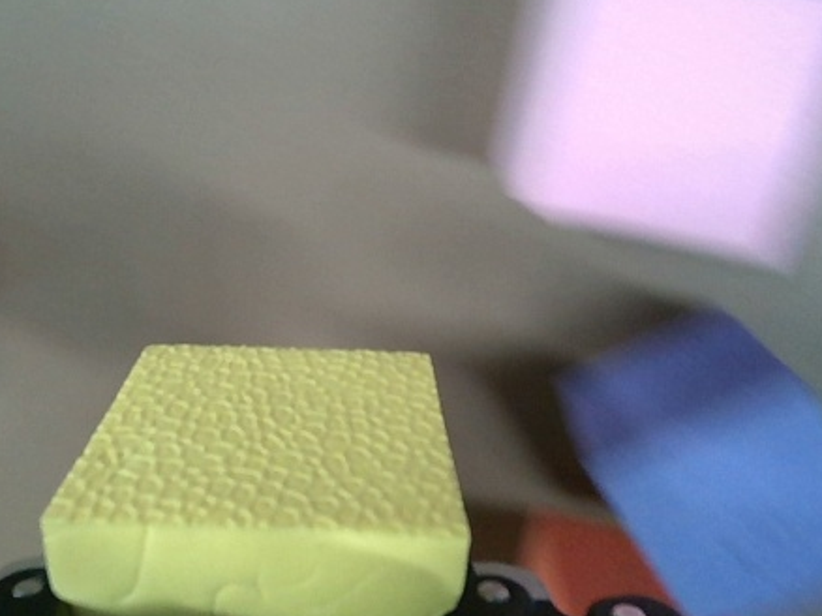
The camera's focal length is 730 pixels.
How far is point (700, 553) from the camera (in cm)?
19.8
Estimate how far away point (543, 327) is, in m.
0.252
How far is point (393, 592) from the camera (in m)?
0.104
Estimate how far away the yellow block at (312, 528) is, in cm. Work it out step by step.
Actual size ~ 6.1 cm
Edge pixels: (42, 526), (468, 530)
Apparent size = sqrt((468 - 42)**2 + (530 - 526)**2) = 426 px
Distance = focal length * actual size / apparent size = 730 * 6.1 / 426 = 10.5 cm
